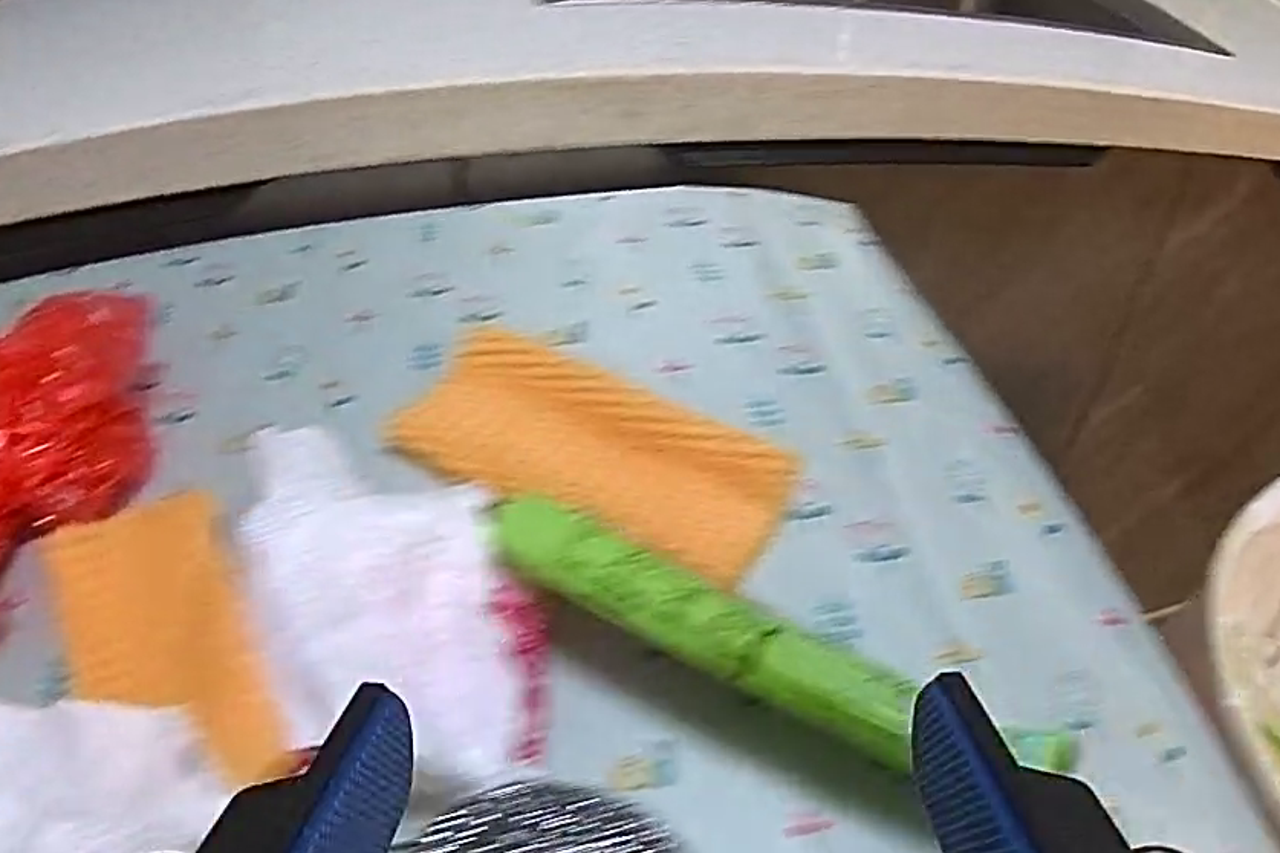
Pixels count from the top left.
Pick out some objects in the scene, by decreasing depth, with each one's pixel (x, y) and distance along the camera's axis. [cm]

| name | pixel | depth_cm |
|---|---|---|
| orange cloth | [510, 415] | 33.2 |
| orange cloth | [152, 609] | 25.6 |
| white towel | [349, 586] | 22.8 |

